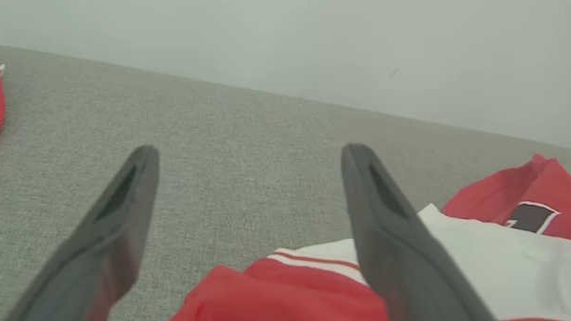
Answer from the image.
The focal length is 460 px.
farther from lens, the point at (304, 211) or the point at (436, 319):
the point at (304, 211)
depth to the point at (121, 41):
60.7 centimetres
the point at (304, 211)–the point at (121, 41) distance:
43.6 centimetres
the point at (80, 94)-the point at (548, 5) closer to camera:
the point at (80, 94)
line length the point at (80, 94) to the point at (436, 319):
37.1 centimetres
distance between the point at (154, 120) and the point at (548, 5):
58.5 centimetres
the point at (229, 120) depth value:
39.0 centimetres
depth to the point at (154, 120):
35.9 centimetres
